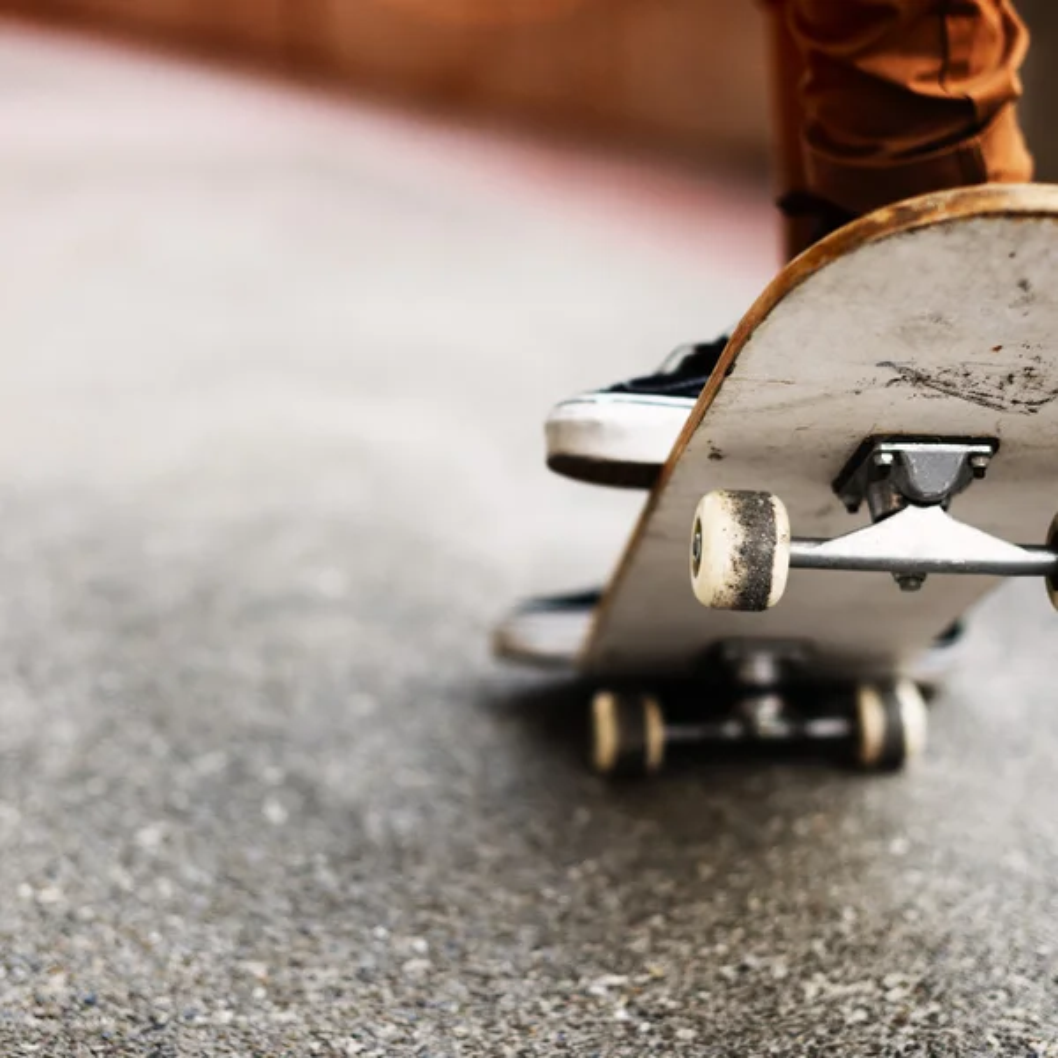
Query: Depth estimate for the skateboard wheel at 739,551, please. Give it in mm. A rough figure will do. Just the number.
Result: 872
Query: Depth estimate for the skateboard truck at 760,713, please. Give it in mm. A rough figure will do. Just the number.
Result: 1148
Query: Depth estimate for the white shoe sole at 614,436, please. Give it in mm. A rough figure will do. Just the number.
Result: 992
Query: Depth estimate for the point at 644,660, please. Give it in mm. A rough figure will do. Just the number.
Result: 1192
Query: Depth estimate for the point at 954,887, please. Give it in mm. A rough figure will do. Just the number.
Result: 1047
